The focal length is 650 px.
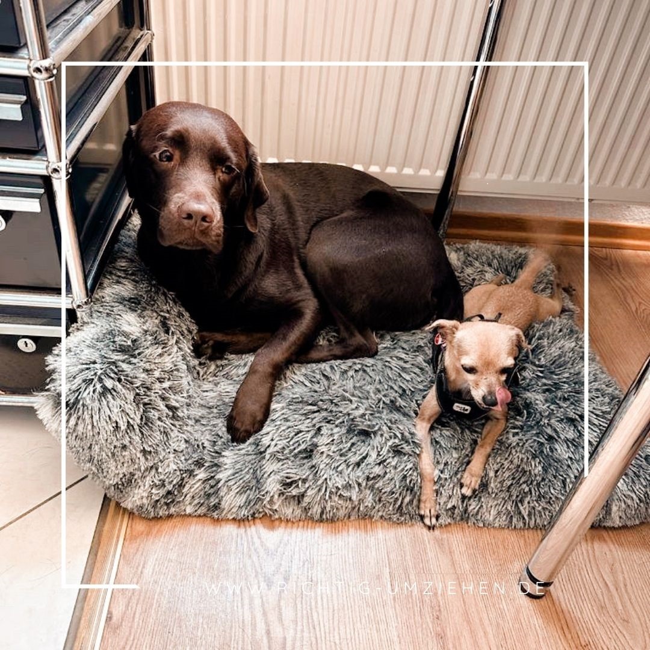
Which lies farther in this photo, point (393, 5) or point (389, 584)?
point (393, 5)

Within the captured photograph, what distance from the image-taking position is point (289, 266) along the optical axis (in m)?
1.47

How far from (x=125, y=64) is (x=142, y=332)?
0.54 m

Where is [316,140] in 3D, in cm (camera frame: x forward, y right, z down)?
(179, -2, -51)

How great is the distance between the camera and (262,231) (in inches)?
56.2

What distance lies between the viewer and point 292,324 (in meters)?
1.44

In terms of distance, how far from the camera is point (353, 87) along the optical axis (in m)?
1.69

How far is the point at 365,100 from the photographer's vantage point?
1.72 meters

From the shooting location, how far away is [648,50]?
5.47ft

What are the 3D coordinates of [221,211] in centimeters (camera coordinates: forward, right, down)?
(120, -19, -21)

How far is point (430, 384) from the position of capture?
144 cm

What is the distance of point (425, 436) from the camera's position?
132 centimetres

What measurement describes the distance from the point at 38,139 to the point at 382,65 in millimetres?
910

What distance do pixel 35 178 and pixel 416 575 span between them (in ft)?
3.15

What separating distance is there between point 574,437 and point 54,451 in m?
1.07

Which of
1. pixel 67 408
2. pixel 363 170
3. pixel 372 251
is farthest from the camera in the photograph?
pixel 363 170

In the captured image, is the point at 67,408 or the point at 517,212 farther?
the point at 517,212

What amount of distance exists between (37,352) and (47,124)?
19.5 inches

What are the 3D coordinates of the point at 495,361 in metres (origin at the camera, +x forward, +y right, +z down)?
(1.23, 0.32, 0.07)

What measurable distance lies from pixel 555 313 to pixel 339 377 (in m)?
0.64

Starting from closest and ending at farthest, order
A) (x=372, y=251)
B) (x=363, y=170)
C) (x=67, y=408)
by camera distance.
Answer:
(x=67, y=408)
(x=372, y=251)
(x=363, y=170)

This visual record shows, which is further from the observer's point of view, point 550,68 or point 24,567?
point 550,68

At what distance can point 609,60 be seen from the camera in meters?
1.68
